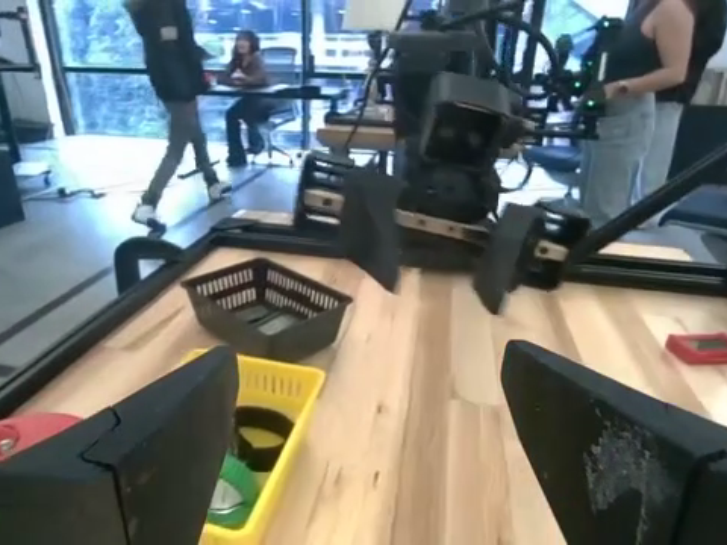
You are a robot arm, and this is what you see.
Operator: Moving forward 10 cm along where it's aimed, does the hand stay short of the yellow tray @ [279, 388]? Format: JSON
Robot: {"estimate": true}
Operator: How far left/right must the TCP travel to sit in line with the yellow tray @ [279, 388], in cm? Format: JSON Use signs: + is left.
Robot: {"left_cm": 5.3}
